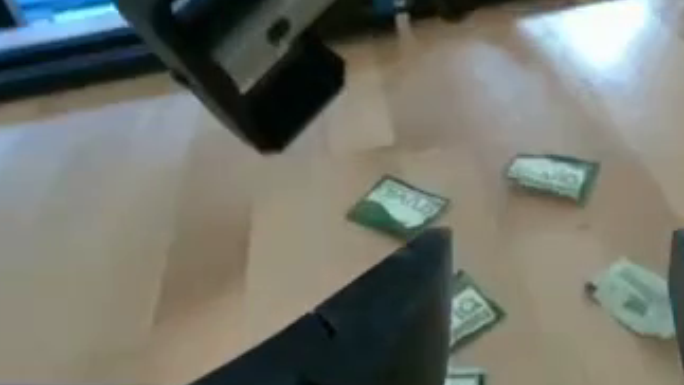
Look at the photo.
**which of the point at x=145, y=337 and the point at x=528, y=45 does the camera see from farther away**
The point at x=528, y=45

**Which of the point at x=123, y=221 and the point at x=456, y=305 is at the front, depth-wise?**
The point at x=456, y=305

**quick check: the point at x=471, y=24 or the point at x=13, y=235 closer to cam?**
The point at x=13, y=235

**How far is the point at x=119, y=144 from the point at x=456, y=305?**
0.314 m

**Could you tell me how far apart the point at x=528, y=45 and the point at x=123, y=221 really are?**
0.323 m

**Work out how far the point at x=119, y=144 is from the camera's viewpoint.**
0.546 m

